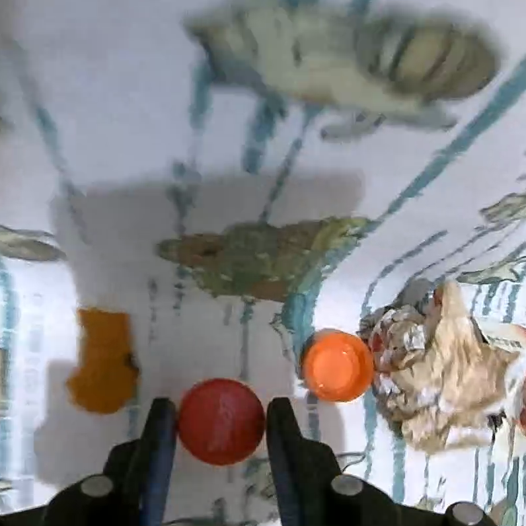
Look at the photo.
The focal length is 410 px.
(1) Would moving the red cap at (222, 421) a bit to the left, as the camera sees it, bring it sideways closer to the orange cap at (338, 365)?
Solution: no
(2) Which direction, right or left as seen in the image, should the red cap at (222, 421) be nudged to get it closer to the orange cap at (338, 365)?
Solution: right
